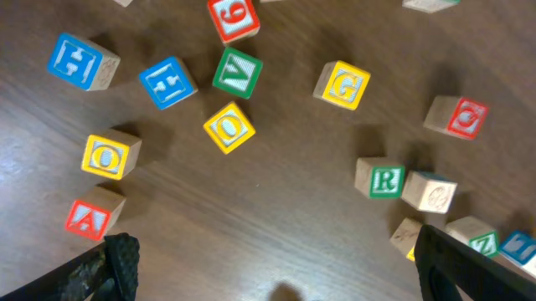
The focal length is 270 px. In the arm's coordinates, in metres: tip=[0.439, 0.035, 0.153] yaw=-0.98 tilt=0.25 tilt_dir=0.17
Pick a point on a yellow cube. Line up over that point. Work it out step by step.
Yellow cube: pixel (228, 126)
Going straight down, the gripper lands at: (249, 148)
Gap right in the picture ≈ -0.017 m
Gap up in the picture ≈ 0.025 m
Picture right, in the arm's axes = (cos(yaw), sin(yaw)) = (cos(-0.98), sin(-0.98)) = (0.557, -0.830)
Picture up, in the arm's axes = (-sin(yaw), cos(yaw)) = (0.830, 0.557)
Move = gap right × picture right + gap up × picture up = -0.017 × (0.557, -0.830) + 0.025 × (0.830, 0.557) = (0.011, 0.028) m
Goal = tip + move = (0.439, 0.035) + (0.011, 0.028) = (0.450, 0.063) m
Distance to move = √(0.011² + 0.028²) = 0.030 m
Lined up already (within 0.02 m)? 0.030 ≥ 0.02, so no
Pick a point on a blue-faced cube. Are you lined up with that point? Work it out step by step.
Blue-faced cube: pixel (166, 79)
Going straight down, the gripper lands at: (249, 148)
Gap right in the picture ≈ -0.062 m
Gap up in the picture ≈ 0.061 m
Picture right, in the arm's axes = (cos(yaw), sin(yaw)) = (cos(-0.98), sin(-0.98)) = (0.557, -0.830)
Picture up, in the arm's axes = (-sin(yaw), cos(yaw)) = (0.830, 0.557)
Move = gap right × picture right + gap up × picture up = -0.062 × (0.557, -0.830) + 0.061 × (0.830, 0.557) = (0.016, 0.085) m
Goal = tip + move = (0.439, 0.035) + (0.016, 0.085) = (0.455, 0.120) m
Distance to move = √(0.016² + 0.085²) = 0.086 m
Lined up (within 0.02 m)? 0.086 ≥ 0.02, so no
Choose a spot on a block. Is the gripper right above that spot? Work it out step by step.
Block: pixel (85, 63)
Going straight down, the gripper lands at: (249, 148)
Gap right in the picture ≈ -0.117 m
Gap up in the picture ≈ 0.071 m
Picture right, in the arm's axes = (cos(yaw), sin(yaw)) = (cos(-0.98), sin(-0.98)) = (0.557, -0.830)
Picture up, in the arm's axes = (-sin(yaw), cos(yaw)) = (0.830, 0.557)
Move = gap right × picture right + gap up × picture up = -0.117 × (0.557, -0.830) + 0.071 × (0.830, 0.557) = (-0.006, 0.137) m
Goal = tip + move = (0.439, 0.035) + (-0.006, 0.137) = (0.433, 0.172) m
Distance to move = √((-0.006)² + 0.137²) = 0.137 m
Lined up (within 0.02 m)? 0.137 ≥ 0.02, so no
